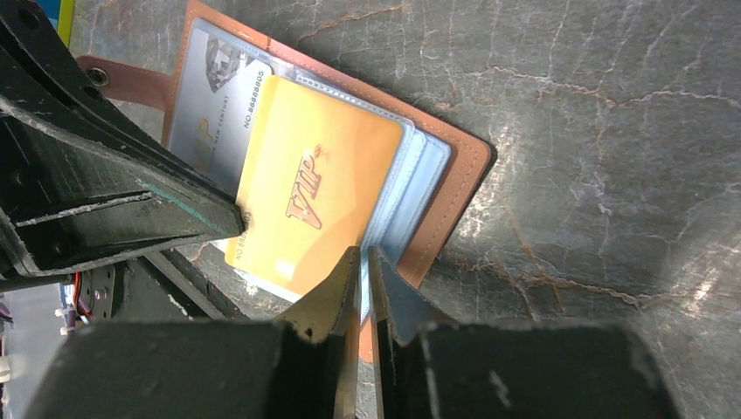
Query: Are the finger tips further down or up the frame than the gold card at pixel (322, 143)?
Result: down
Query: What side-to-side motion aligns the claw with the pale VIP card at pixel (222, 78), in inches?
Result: 2.5 inches to the left
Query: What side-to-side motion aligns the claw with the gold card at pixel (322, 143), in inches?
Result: 0.6 inches to the left
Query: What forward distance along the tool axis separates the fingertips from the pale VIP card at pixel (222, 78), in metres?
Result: roughly 0.071 metres
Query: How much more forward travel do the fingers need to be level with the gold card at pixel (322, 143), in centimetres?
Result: roughly 2.7 centimetres
